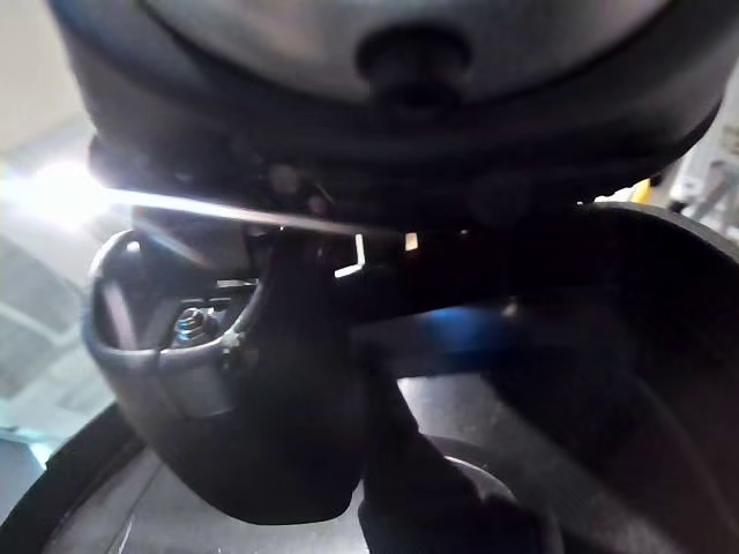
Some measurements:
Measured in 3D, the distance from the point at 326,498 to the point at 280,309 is two inches.
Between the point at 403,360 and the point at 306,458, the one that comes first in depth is the point at 306,458.
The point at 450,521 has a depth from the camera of four inches.
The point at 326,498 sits three inches from the camera.
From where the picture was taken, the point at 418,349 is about five inches away.
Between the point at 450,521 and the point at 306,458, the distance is two inches.
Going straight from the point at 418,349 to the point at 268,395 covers three inches.
